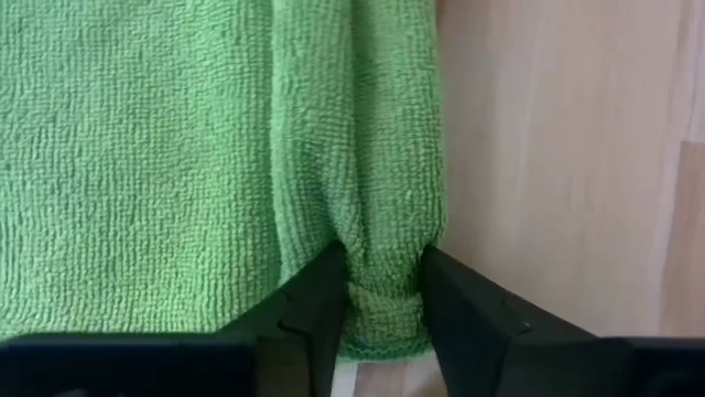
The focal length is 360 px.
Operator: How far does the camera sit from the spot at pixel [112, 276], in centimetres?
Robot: 10
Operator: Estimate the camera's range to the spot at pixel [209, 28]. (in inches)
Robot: 4
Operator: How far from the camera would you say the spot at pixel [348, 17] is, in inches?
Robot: 4
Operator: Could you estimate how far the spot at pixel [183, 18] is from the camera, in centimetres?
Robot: 11
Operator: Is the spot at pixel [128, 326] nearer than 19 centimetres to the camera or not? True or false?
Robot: True.
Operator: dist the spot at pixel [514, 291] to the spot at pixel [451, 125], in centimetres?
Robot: 6
